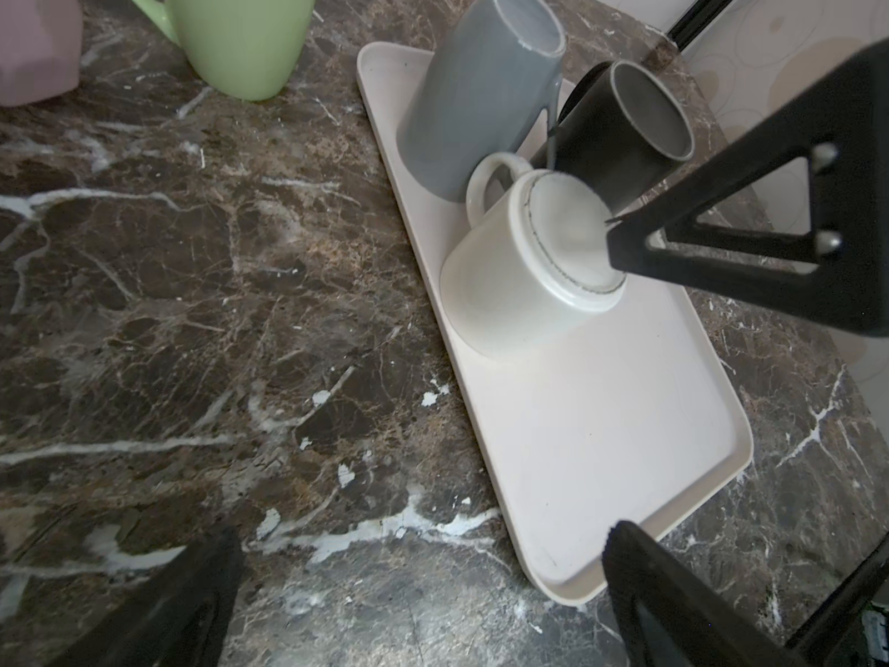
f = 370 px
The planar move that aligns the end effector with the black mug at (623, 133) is 5.2 inches to the right and 3.5 inches up.
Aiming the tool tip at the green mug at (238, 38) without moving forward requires 3.7 inches to the left and 5.2 inches up.
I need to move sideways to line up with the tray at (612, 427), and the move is 5.7 inches to the right.
